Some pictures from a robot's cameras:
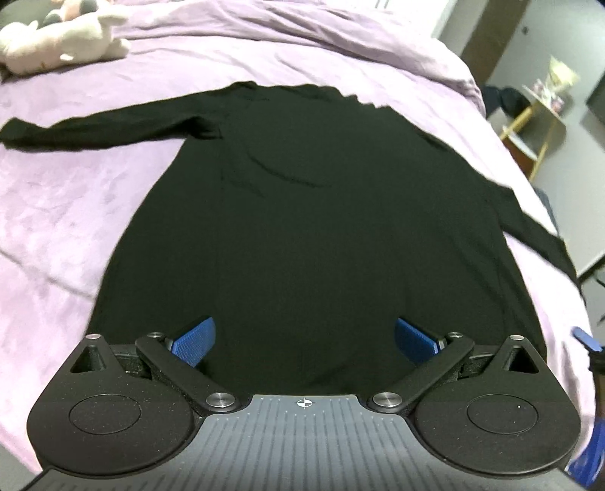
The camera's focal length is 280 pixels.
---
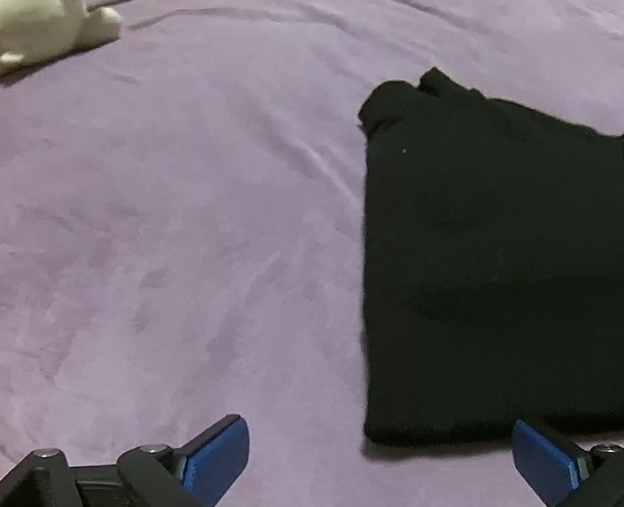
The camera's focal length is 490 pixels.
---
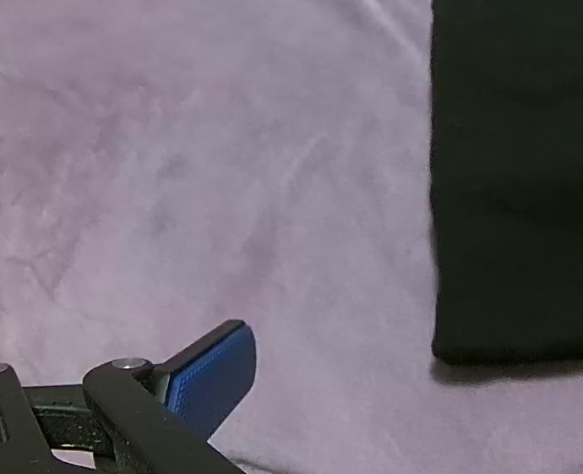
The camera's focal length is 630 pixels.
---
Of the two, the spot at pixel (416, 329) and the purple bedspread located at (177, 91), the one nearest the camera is the spot at pixel (416, 329).
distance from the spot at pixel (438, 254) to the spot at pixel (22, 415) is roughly 17.2 centimetres
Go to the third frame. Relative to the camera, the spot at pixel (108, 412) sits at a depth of 8.9 centimetres.
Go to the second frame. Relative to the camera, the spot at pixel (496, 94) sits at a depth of 39.6 centimetres.
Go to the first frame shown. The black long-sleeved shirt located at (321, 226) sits 26.4 centimetres from the camera.
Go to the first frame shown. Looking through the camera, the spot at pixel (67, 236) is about 19.6 centimetres away.
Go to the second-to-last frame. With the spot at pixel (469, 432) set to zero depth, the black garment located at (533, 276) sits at 3.1 centimetres.
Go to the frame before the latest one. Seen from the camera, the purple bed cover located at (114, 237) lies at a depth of 33.1 centimetres.
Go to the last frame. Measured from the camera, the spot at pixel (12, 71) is 41.1 centimetres away.
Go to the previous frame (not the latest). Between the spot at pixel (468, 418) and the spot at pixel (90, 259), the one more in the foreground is the spot at pixel (468, 418).
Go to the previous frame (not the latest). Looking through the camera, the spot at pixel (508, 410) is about 18.9 centimetres away.
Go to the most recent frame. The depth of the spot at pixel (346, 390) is 23.2 centimetres.
